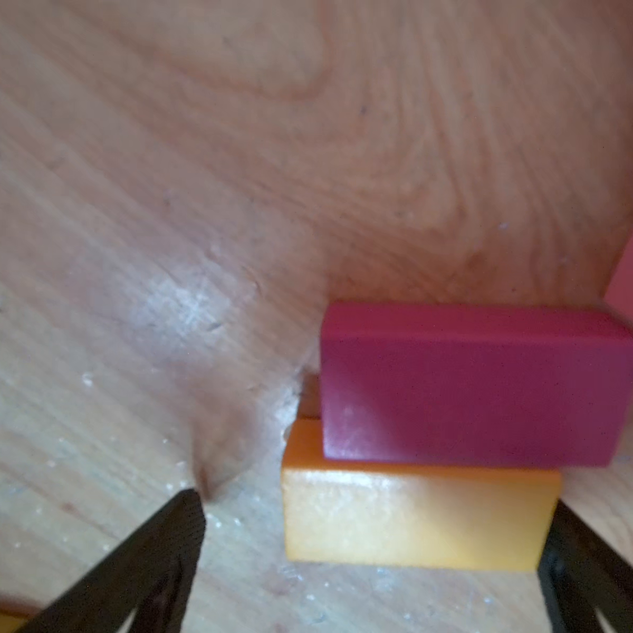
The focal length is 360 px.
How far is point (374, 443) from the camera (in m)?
0.07
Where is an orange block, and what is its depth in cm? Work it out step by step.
Position in the image: (415, 520)
Opposite edges: (282, 485), (544, 541)
Span in the image = √((544 - 282)² + (541 - 485)²) = 268 px
Real span ≈ 6.1 cm
Distance = focal length × real span / span in the image = 360 × 6.1 / 268 = 8.2 cm
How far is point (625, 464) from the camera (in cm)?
9.2
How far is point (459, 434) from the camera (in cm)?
7.2
